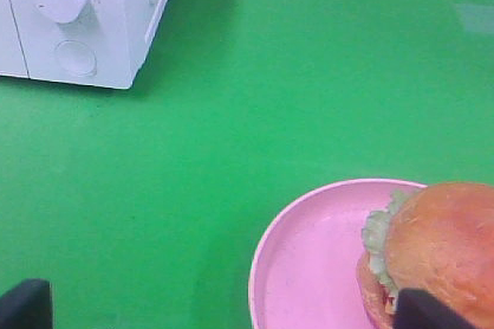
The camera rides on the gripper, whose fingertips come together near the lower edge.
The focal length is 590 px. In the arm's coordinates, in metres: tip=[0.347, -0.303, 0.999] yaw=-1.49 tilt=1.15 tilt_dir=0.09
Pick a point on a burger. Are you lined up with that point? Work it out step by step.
Burger: pixel (472, 257)
Where the gripper would land if lowered vertically: below the image
Error right in the image ≈ 0.131 m
Error up in the image ≈ 0.125 m
Image right, in the arm's axes = (cos(yaw), sin(yaw)) = (cos(-1.49), sin(-1.49)) = (0.081, -0.997)
Image up, in the arm's axes = (-sin(yaw), cos(yaw)) = (0.997, 0.081)
Move = error right · image right + error up · image up = 0.131 · (0.081, -0.997) + 0.125 · (0.997, 0.081) = (0.135, -0.120) m
New position = tip + move = (0.347, -0.303) + (0.135, -0.120) = (0.482, -0.423) m
Length of the move = √(0.135² + (-0.120)²) = 0.181 m
Lined up (within 0.02 m)? 0.181 ≥ 0.02, so no
